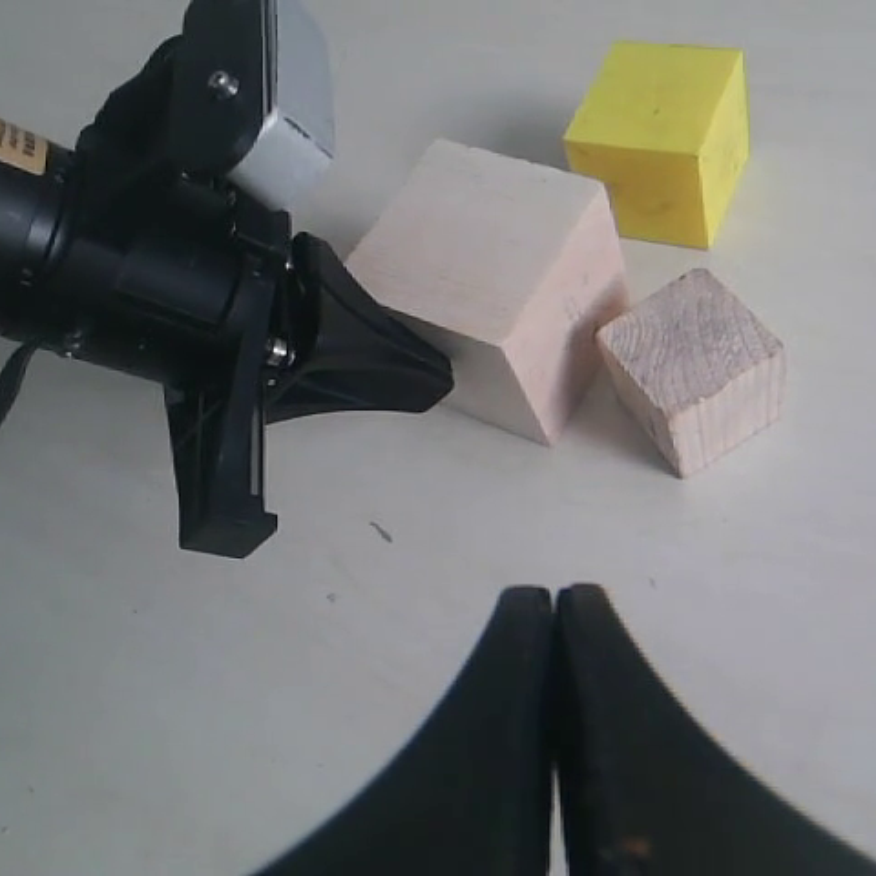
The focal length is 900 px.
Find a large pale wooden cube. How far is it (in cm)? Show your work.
Pixel: (493, 274)
Edge pixels: (451, 356), (540, 165)
Span in the image = sqrt((540 - 451)^2 + (356 - 165)^2) = 211 px
True span ≈ 8.2 cm
Distance = focal length * true span / span in the image = 900 * 8.2 / 211 = 35.0 cm
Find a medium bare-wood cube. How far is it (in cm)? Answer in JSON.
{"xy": [698, 367], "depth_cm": 31.9}
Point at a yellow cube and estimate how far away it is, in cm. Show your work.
Pixel: (663, 135)
Edge pixels: (649, 241), (664, 45)
Span in the image = sqrt((664 - 649)^2 + (241 - 45)^2) = 197 px
True span ≈ 8.3 cm
Distance = focal length * true span / span in the image = 900 * 8.3 / 197 = 37.9 cm
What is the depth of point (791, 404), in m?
0.358
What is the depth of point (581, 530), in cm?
35.4
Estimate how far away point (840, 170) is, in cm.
41.0
